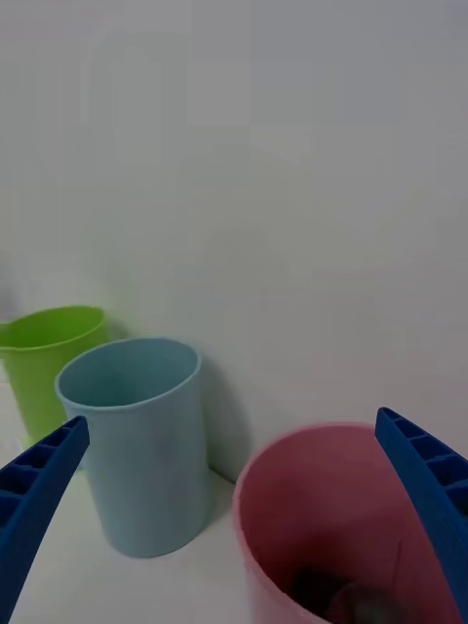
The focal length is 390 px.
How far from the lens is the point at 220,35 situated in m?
0.347

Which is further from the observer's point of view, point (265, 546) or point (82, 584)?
point (82, 584)

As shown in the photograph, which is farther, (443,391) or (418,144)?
(443,391)

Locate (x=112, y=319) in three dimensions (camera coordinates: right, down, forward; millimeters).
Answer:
(-201, 7, 658)

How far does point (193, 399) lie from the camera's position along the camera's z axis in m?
0.433

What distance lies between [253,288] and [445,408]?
0.693ft

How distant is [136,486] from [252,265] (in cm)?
27.1

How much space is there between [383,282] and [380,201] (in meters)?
0.065

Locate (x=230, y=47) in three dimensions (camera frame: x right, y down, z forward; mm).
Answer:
(0, -243, 343)

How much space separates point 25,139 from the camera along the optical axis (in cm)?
67.4

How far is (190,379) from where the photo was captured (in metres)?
0.416

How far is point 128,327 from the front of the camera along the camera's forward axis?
2.065ft

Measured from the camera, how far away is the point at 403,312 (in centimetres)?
31.1

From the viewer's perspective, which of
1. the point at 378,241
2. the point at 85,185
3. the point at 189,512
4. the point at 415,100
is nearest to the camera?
the point at 415,100

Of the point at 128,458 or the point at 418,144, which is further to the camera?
the point at 128,458

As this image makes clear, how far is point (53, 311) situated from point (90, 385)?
22.8cm

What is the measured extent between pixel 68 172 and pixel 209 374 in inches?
15.45

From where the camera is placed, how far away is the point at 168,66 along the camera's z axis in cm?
39.9

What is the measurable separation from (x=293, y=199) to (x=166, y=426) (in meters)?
0.261

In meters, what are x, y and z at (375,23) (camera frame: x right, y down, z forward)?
(0.101, -0.202, 0.262)

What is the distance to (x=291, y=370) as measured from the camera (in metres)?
0.415

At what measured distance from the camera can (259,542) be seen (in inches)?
12.70

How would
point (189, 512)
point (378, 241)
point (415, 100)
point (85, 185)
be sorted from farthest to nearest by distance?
point (85, 185) → point (189, 512) → point (378, 241) → point (415, 100)
